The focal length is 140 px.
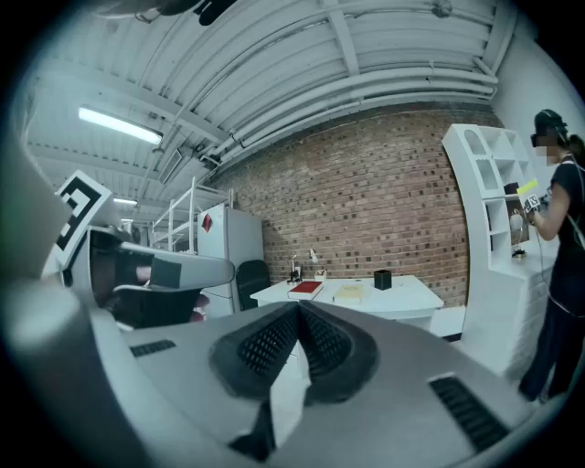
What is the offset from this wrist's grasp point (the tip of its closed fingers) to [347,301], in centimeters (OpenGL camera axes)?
(28.1, -31.7, -57.5)

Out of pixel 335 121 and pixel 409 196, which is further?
pixel 335 121

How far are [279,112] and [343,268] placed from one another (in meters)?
1.754

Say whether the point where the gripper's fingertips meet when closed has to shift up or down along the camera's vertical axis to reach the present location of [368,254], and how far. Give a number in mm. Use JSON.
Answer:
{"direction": "down", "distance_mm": 137}

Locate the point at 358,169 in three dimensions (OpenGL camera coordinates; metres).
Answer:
(0.595, 0.616, -1.204)

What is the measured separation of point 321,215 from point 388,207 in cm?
63.5

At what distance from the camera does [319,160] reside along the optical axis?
1394mm

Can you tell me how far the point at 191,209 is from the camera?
1.348m

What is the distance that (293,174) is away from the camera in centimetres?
152.8

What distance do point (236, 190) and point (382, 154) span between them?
6.459 feet

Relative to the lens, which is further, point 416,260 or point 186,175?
point 186,175

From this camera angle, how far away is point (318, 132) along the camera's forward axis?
55.68 inches

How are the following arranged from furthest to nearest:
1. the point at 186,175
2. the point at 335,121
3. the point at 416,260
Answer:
the point at 186,175
the point at 335,121
the point at 416,260

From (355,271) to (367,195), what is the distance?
2.342ft

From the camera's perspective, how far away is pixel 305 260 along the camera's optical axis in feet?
4.606

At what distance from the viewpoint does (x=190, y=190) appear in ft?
4.728

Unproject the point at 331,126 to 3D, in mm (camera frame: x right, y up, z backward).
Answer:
(395, 1237, -1346)

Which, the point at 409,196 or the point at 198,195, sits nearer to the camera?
the point at 409,196

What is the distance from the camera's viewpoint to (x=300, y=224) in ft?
4.769

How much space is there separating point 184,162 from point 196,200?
3.104 feet

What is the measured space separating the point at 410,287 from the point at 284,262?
3.890ft

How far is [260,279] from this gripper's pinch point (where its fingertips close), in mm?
1394

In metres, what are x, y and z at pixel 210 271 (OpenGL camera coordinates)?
(-0.068, -0.031, -0.096)

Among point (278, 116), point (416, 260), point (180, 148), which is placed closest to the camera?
point (416, 260)

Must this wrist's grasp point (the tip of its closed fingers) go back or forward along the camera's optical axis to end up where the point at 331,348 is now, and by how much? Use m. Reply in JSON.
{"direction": "back", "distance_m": 0.039}

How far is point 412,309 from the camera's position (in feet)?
1.538

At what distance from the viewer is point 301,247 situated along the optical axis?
1436mm
